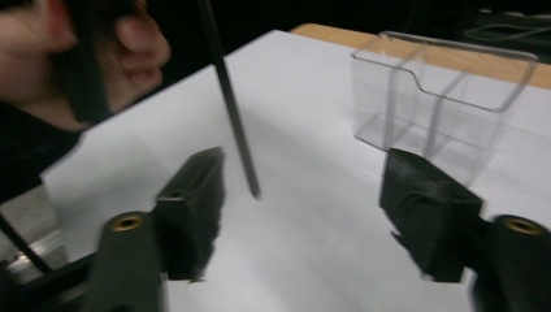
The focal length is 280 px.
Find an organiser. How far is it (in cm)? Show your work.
Position in the image: (429, 104)
Opposite edges: (353, 58), (501, 120)
Span in pixels = √((501 - 353)² + (120 - 58)²) = 160 px
Actual span ≈ 12.6 cm
Distance = focal length · actual span / span in pixels = 280 · 12.6 / 160 = 22.1 cm
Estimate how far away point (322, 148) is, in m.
0.327
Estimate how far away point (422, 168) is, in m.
0.082
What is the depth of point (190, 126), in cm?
41.4
